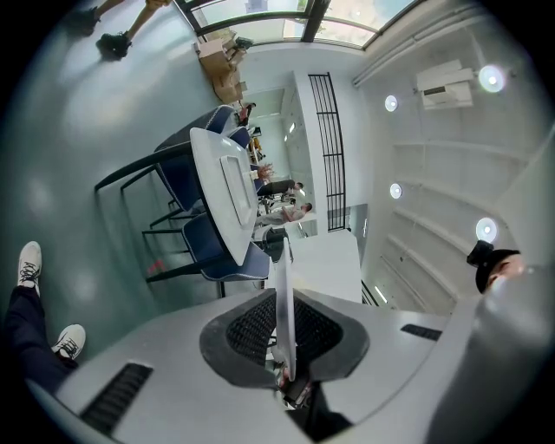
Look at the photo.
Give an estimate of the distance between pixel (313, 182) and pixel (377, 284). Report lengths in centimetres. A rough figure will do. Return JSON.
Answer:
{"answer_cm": 582}
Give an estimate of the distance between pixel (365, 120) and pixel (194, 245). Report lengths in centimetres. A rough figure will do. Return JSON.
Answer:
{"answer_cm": 570}
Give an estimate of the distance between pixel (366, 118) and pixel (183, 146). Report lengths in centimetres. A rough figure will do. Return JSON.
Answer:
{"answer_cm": 556}
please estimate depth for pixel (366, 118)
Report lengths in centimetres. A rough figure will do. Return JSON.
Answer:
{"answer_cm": 332}
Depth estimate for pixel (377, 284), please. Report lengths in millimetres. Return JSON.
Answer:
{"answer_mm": 5235}
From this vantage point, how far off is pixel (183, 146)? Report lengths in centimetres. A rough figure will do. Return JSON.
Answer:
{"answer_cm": 36}
